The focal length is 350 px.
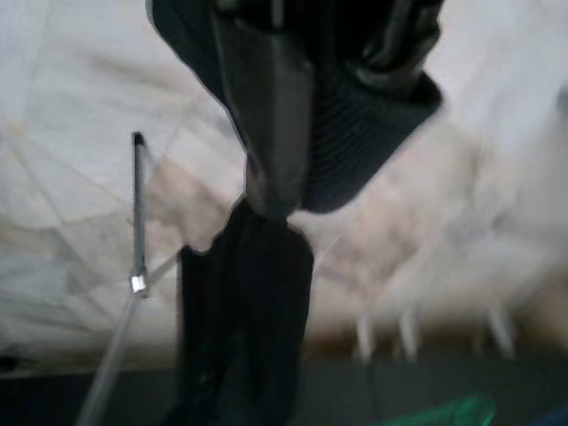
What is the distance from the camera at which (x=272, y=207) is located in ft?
0.364

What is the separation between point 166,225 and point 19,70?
54.2cm

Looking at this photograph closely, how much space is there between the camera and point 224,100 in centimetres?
9.7

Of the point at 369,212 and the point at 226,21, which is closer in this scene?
the point at 226,21

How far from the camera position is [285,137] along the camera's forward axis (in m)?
0.084

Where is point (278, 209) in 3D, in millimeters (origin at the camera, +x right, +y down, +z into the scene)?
(-2, -4, 112)

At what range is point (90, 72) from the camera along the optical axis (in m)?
0.795

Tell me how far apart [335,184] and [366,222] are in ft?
3.608

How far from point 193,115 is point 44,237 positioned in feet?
2.313

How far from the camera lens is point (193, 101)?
0.849 m

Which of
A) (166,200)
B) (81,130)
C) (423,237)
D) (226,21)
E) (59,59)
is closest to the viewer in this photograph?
(226,21)

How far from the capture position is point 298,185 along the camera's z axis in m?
0.097

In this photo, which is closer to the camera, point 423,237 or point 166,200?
point 166,200

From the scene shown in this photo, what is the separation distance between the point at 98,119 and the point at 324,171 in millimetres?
939

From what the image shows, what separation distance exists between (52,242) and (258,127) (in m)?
1.338

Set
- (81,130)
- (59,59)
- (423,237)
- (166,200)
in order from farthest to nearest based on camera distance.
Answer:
(423,237) → (166,200) → (81,130) → (59,59)

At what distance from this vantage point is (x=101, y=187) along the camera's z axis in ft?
3.349

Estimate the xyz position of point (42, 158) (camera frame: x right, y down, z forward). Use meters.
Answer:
(-0.647, -0.166, 0.944)

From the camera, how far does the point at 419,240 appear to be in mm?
1238

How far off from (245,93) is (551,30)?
3.296 feet

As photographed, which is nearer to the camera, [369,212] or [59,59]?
[59,59]

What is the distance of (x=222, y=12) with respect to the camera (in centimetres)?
6.3

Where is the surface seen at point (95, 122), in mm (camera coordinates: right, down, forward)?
(-470, -243, 880)
